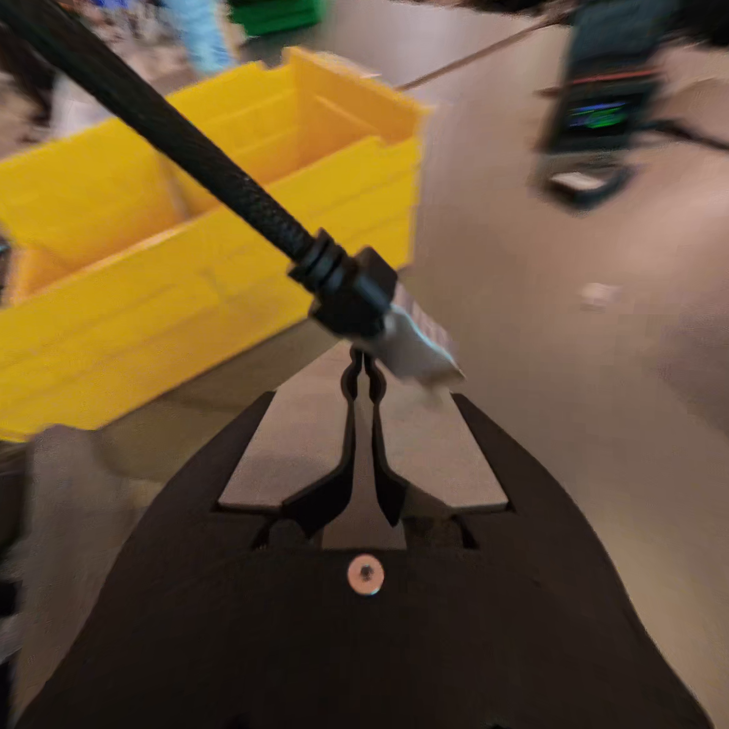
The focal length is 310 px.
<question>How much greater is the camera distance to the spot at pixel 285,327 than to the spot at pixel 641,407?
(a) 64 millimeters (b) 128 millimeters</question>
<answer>a</answer>
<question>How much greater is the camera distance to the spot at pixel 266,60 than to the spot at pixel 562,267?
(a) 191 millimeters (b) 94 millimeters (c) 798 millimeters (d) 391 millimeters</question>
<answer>d</answer>
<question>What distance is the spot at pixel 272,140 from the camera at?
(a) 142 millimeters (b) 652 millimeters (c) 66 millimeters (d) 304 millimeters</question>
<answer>d</answer>
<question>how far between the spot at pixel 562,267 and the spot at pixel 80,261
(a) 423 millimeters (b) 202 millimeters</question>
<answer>a</answer>
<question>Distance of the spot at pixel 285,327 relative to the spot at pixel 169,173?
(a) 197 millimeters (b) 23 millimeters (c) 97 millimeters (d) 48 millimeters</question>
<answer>a</answer>
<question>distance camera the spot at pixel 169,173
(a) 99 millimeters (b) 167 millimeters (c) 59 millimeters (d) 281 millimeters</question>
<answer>d</answer>
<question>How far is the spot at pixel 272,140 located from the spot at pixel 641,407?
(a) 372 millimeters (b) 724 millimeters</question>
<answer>a</answer>
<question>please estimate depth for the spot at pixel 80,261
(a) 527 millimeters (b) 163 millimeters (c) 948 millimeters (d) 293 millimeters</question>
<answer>d</answer>
